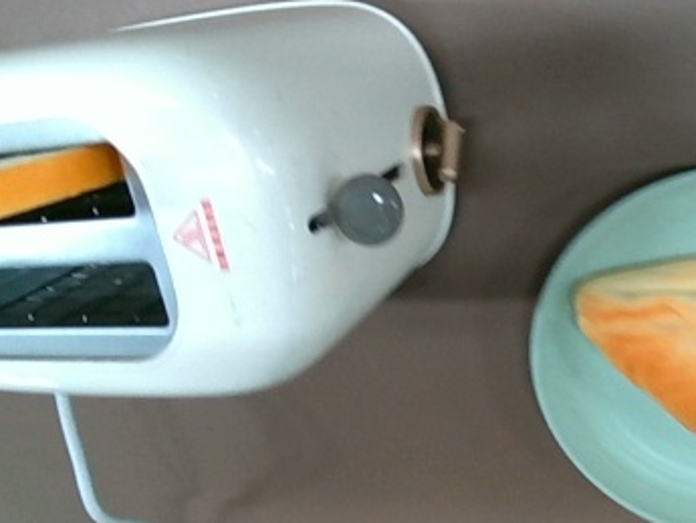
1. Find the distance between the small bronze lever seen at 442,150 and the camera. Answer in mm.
340 mm, roughly.
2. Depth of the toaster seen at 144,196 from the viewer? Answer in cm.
Depth: 27.2 cm.
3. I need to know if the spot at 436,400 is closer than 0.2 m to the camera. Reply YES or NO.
NO
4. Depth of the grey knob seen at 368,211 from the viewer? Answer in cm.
It's roughly 25.5 cm from the lens.
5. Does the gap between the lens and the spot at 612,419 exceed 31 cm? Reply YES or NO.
YES
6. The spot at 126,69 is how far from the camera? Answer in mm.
The depth is 257 mm.
